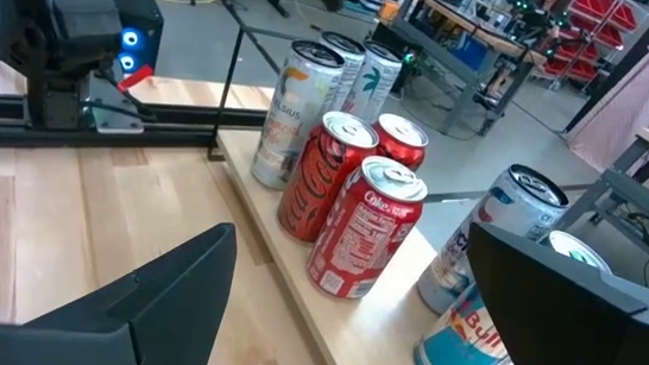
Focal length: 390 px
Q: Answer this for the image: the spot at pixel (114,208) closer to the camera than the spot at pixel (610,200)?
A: Yes.
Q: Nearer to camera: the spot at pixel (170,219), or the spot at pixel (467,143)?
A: The spot at pixel (170,219).
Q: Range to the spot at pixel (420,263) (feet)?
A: About 1.4ft.
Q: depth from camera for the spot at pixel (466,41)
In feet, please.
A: About 10.8ft.
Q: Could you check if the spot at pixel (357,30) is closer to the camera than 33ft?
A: Yes.
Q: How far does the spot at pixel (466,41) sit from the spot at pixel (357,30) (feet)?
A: About 4.3ft.
